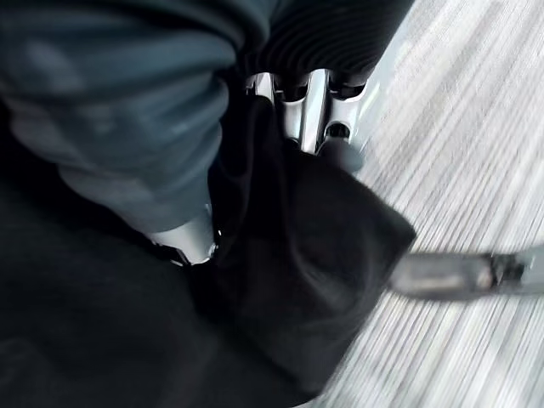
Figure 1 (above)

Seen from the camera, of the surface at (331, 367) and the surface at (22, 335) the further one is the surface at (331, 367).
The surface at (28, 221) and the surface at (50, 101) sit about 32 millimetres from each other.
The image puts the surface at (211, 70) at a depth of 62 millimetres.
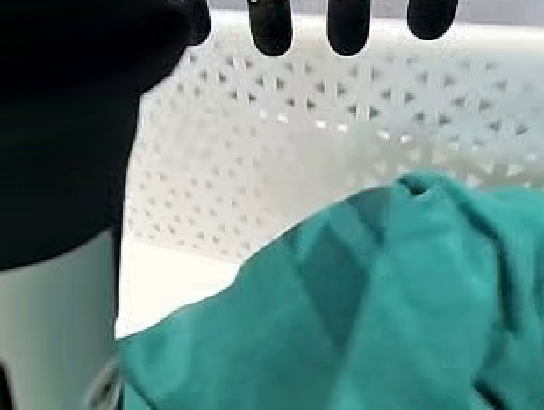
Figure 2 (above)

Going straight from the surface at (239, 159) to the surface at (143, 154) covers 72 millimetres.
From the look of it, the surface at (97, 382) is 81 millimetres from the camera.
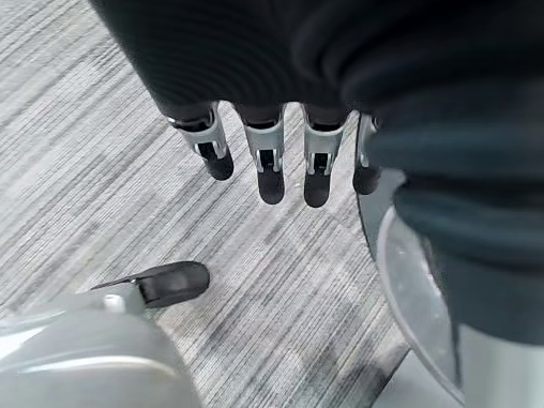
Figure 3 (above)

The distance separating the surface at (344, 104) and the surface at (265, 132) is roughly 66 millimetres.
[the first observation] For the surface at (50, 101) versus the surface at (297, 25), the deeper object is the surface at (297, 25).
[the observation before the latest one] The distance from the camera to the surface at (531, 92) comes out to 247 millimetres.
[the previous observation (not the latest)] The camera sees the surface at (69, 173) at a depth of 59 millimetres.
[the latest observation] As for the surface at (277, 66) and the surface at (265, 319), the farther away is the surface at (265, 319).
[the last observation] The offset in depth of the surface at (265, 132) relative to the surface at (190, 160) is -431 millimetres.
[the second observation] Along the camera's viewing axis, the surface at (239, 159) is 340 millimetres out.
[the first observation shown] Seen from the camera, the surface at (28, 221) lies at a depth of 63 millimetres.
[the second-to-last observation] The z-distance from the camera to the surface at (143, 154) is 370 millimetres.
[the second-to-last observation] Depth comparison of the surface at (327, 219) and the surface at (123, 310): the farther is the surface at (123, 310).
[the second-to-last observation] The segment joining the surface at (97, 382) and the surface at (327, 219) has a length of 137 millimetres.
